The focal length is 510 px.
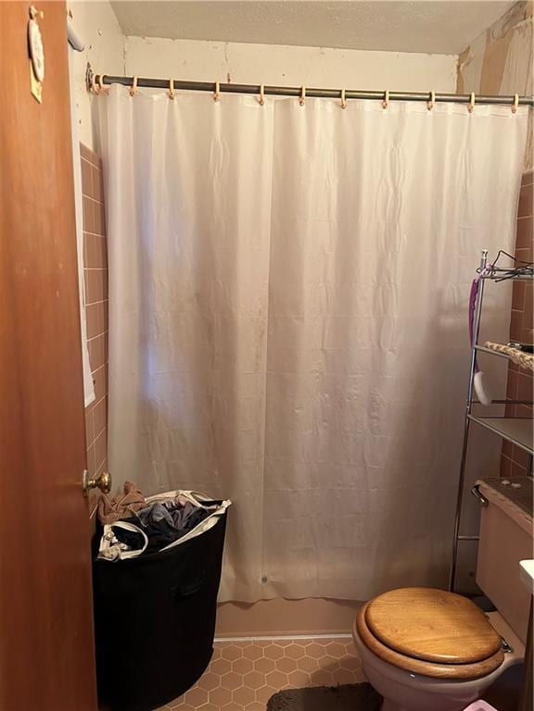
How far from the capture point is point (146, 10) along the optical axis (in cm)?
178

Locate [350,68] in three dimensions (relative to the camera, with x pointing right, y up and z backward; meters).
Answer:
(0.34, 1.17, -2.06)

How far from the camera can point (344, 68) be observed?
6.77ft

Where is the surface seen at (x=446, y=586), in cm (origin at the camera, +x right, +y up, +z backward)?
(69, -89, -196)

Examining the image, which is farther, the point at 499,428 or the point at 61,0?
the point at 499,428

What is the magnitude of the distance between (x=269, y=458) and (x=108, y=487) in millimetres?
802

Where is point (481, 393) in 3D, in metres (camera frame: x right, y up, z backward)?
(0.66, -0.12, -1.55)

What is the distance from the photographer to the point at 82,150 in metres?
1.46

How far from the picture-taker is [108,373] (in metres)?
1.74

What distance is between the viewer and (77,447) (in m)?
1.02

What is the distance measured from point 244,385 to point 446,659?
0.99 metres

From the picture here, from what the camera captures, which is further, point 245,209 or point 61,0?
point 245,209

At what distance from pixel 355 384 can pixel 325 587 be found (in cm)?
80

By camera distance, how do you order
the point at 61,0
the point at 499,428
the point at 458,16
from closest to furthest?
the point at 61,0 → the point at 499,428 → the point at 458,16

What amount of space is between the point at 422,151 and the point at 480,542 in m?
1.30

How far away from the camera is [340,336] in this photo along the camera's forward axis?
70.2 inches

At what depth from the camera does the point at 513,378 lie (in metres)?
1.80

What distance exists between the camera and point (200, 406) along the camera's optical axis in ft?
5.90

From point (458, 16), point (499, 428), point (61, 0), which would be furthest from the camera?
point (458, 16)

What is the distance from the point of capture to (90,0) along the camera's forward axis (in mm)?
1505

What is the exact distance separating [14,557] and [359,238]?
140 cm

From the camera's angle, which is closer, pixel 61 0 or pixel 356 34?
pixel 61 0

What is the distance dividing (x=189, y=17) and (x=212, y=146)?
566 millimetres
